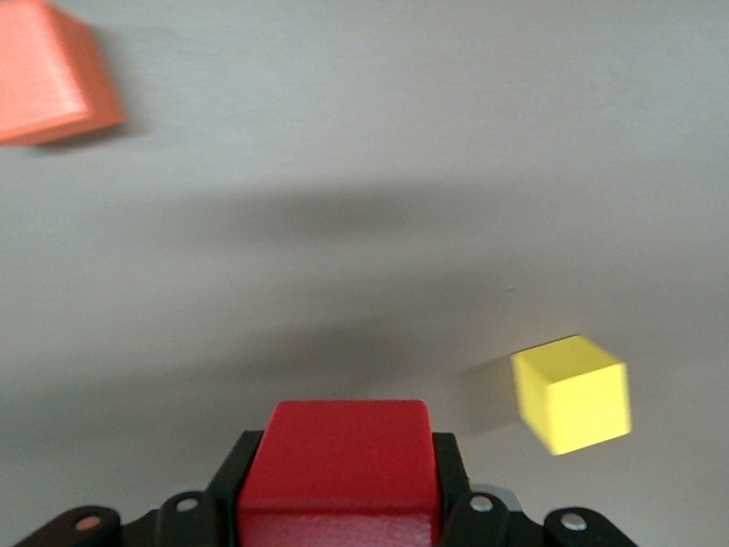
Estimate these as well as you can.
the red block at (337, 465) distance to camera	5.4in
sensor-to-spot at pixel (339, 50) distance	10.8in
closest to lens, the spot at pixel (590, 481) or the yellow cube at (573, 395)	the yellow cube at (573, 395)
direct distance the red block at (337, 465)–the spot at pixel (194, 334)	7.6in
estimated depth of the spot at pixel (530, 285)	12.9in
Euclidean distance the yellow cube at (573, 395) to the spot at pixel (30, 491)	13.3in
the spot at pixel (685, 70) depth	12.0in
